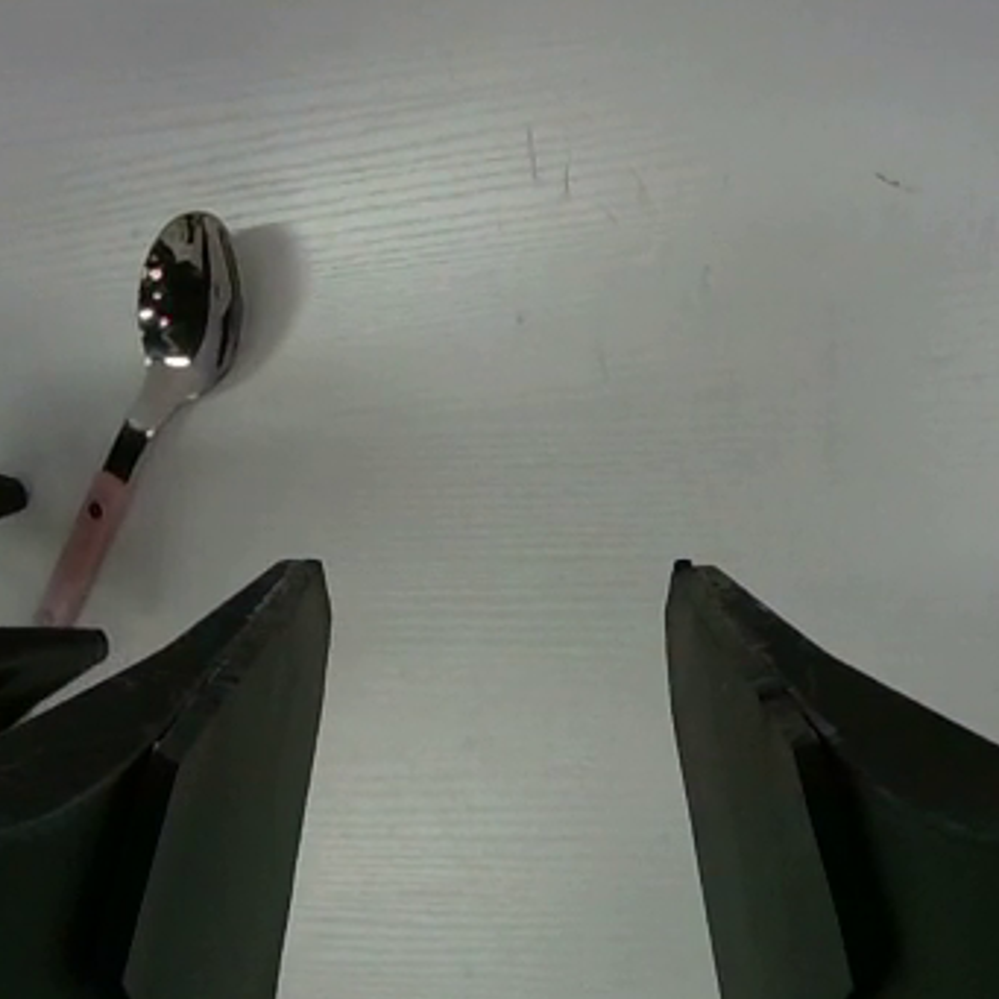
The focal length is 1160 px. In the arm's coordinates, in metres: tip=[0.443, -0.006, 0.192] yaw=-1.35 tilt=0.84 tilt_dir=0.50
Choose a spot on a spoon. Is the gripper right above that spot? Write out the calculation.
Spoon: at (162, 353)
Where the gripper would land: (701, 461)
Gap right in the picture ~ -0.161 m
Gap up in the picture ~ 0.032 m
Picture right, in the arm's axes = (cos(yaw), sin(yaw)) = (cos(-1.35), sin(-1.35)) = (0.219, -0.976)
Picture up, in the arm's axes = (-sin(yaw), cos(yaw)) = (0.976, 0.219)
Move = gap right * picture right + gap up * picture up = -0.161 * (0.219, -0.976) + 0.032 * (0.976, 0.219) = (-0.004, 0.164) m
New position = tip + move = (0.443, -0.006) + (-0.004, 0.164) = (0.439, 0.158) m
Distance to move = sqrt((-0.004)**2 + 0.164**2) = 0.164 m
Lined up (within 0.02 m)? 0.164 >= 0.02, so no
